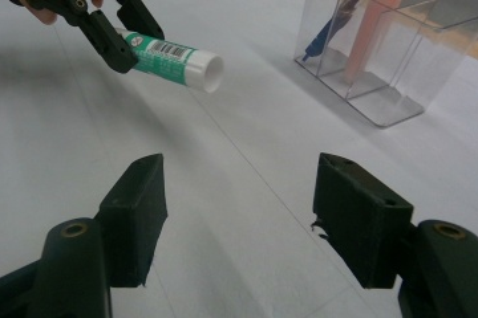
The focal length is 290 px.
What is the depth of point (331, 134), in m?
0.24
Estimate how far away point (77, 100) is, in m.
0.27
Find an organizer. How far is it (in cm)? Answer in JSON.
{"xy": [381, 49], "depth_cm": 21.4}
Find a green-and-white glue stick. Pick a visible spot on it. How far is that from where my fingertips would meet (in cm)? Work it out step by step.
Where the fingertips would meet: pixel (237, 175), depth ≈ 11.2 cm
Green-and-white glue stick: pixel (186, 65), depth ≈ 17.9 cm
Forward = object depth − fingertip depth = 17.9 − 11.2 = 6.7 cm
Right of the fingertips ≈ -2.6 cm
Down from the fingertips ≈ -6.4 cm
Straight-line distance = √(forward² + right² + down²) = √(6.7² + (-2.6)² + (-6.4)²) = 9.6 cm
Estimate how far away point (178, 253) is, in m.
0.17
